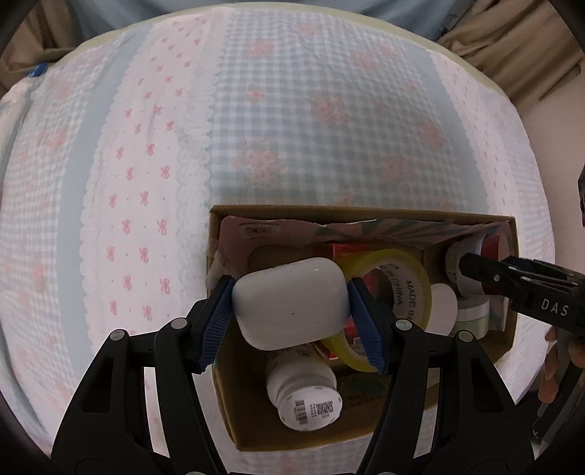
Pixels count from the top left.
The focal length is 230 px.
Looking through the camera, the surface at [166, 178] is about 7.8 in away.
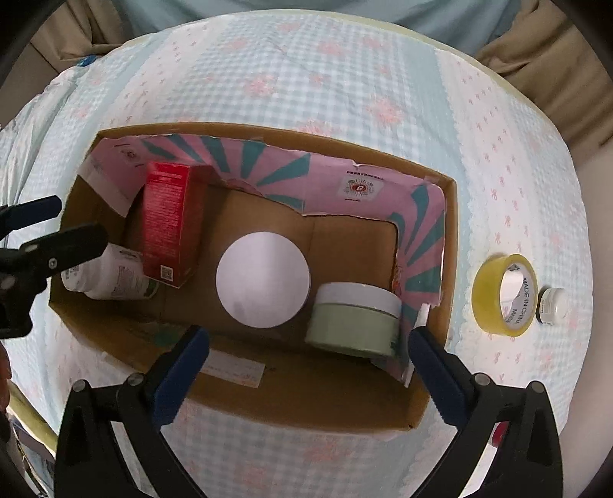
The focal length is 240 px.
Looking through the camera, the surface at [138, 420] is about 1.7 in away.
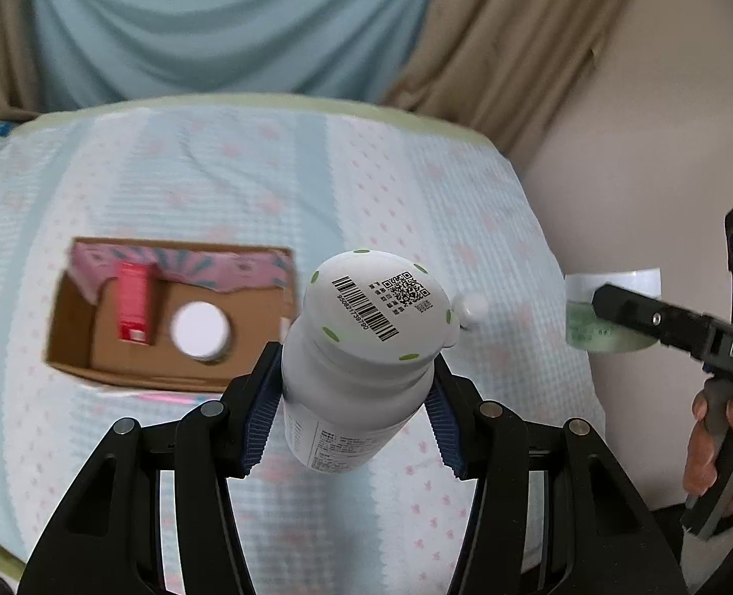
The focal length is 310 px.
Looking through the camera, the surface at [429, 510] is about 13.8 in away.
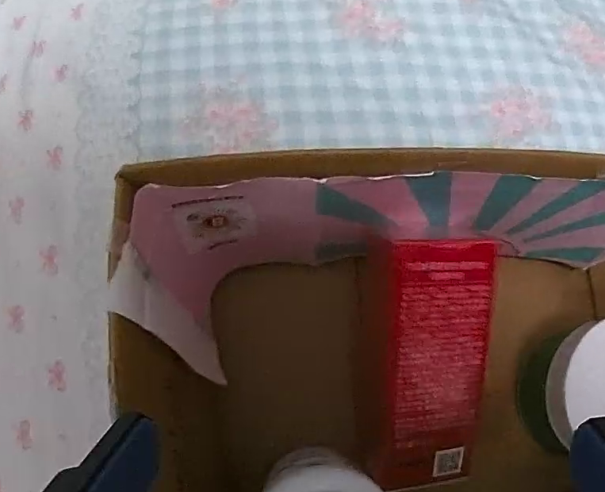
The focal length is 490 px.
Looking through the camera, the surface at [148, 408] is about 5.4 in away.
